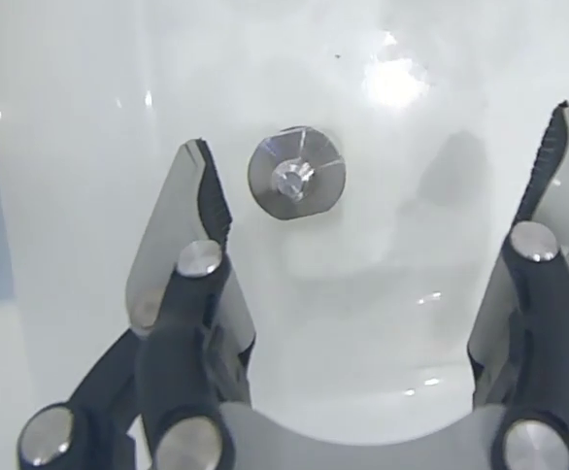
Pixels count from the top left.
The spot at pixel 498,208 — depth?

The spot at pixel 498,208 sits about 16.1 centimeters away.

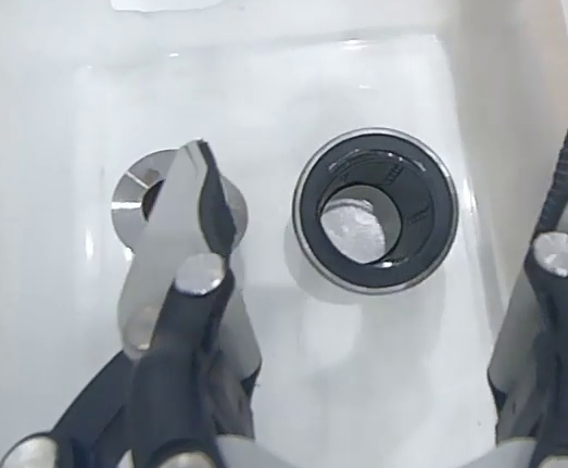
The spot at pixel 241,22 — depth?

The spot at pixel 241,22 sits about 21.9 centimeters away.

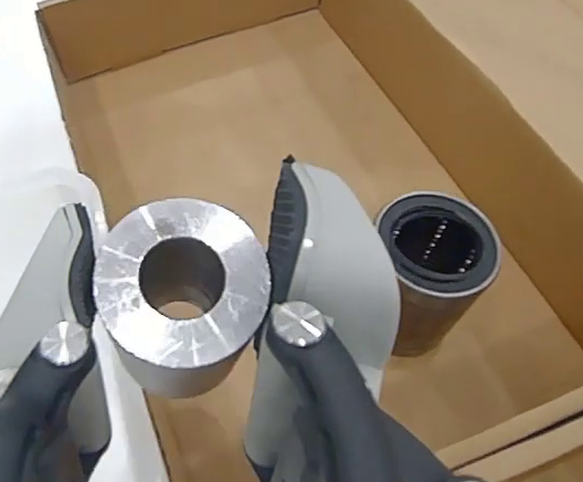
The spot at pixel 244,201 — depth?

The spot at pixel 244,201 sits about 31.8 centimeters away.

